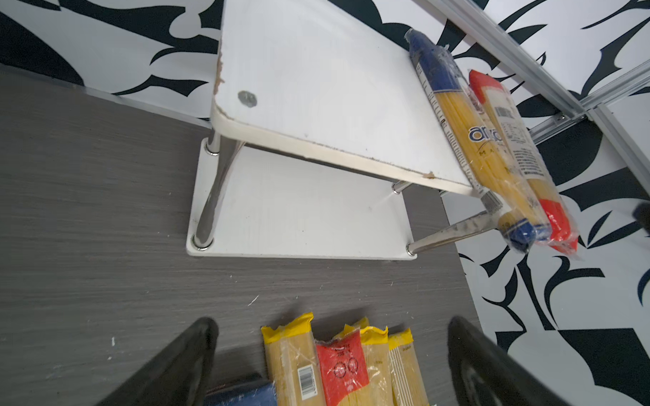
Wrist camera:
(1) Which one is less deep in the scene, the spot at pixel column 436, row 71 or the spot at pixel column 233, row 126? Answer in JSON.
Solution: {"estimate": "spot at pixel column 233, row 126"}
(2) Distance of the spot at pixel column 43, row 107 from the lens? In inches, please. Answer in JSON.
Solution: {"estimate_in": 15.1}
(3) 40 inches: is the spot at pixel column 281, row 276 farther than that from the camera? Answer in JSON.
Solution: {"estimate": false}
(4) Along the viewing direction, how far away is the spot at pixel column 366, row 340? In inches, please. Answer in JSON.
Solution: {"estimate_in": 17.9}
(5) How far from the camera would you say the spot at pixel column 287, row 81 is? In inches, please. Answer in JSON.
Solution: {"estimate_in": 6.8}
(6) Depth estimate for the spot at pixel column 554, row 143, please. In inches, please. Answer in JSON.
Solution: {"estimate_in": 26.0}
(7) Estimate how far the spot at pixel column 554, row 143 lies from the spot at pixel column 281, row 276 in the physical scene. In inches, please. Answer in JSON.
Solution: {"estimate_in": 31.7}
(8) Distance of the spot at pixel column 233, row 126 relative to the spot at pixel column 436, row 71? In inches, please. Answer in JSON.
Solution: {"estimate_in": 10.2}
